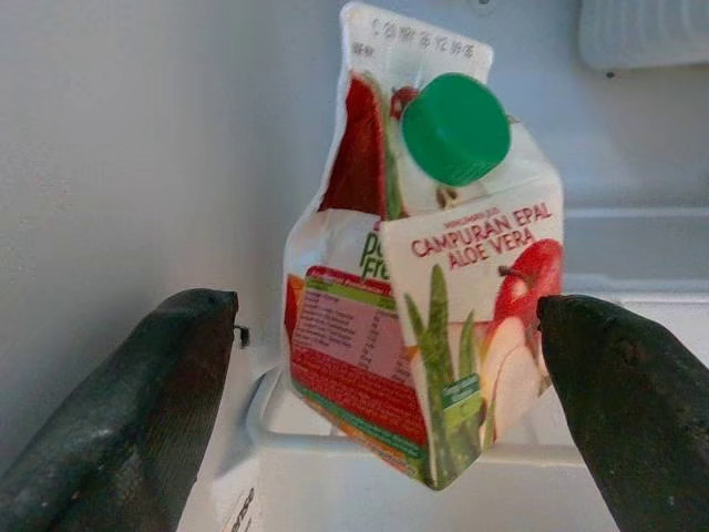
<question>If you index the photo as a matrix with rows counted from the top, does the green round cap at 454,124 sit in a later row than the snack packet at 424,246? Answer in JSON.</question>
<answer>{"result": "no"}</answer>
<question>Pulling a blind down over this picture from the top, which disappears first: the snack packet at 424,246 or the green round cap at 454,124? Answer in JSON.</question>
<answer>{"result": "the green round cap"}</answer>
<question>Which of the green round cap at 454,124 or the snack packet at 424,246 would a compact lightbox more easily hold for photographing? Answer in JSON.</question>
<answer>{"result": "the green round cap"}</answer>
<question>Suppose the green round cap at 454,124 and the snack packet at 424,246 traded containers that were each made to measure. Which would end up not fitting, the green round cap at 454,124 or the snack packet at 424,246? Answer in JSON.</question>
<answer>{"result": "the snack packet"}</answer>
